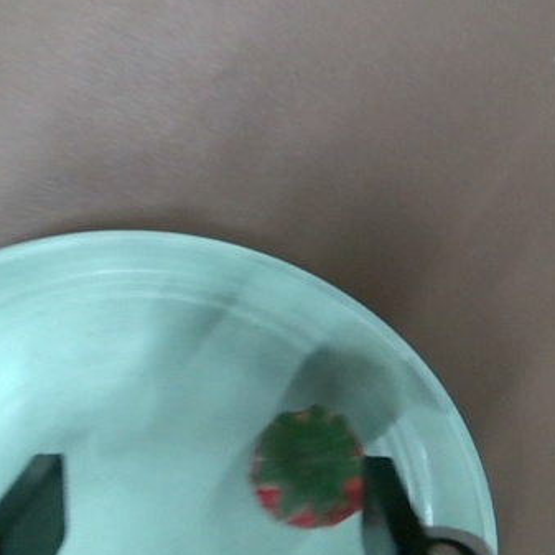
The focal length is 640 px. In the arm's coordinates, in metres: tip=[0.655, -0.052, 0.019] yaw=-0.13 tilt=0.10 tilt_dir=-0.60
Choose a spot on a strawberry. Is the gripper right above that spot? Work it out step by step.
Strawberry: at (305, 475)
Going straight down, the gripper lands at: (212, 448)
Gap right in the picture ≈ 0.025 m
Gap up in the picture ≈ -0.004 m
Picture right, in the arm's axes = (cos(yaw), sin(yaw)) = (cos(-0.13), sin(-0.13)) = (0.992, -0.130)
Picture up, in the arm's axes = (-sin(yaw), cos(yaw)) = (0.130, 0.992)
Move = gap right * picture right + gap up * picture up = 0.025 * (0.992, -0.130) + (-0.004) * (0.130, 0.992) = (0.024, -0.007) m
Target = tip + move = (0.655, -0.052) + (0.024, -0.007) = (0.679, -0.059) m
Distance to move = sqrt(0.024^2 + (-0.007)^2) = 0.025 m
Lined up (within 0.02 m)? 0.025 >= 0.02, so no
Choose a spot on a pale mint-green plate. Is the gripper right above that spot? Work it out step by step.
Pale mint-green plate: at (137, 354)
Going straight down, the gripper lands at: (212, 448)
Gap right in the picture ≈ -0.020 m
Gap up in the picture ≈ 0.029 m
Picture right, in the arm's axes = (cos(yaw), sin(yaw)) = (cos(-0.13), sin(-0.13)) = (0.992, -0.130)
Picture up, in the arm's axes = (-sin(yaw), cos(yaw)) = (0.130, 0.992)
Move = gap right * picture right + gap up * picture up = -0.020 * (0.992, -0.130) + 0.029 * (0.130, 0.992) = (-0.016, 0.031) m
Target = tip + move = (0.655, -0.052) + (-0.016, 0.031) = (0.639, -0.021) m
Distance to move = sqrt((-0.016)^2 + 0.031^2) = 0.035 m
Lined up (within 0.02 m)? 0.035 >= 0.02, so no
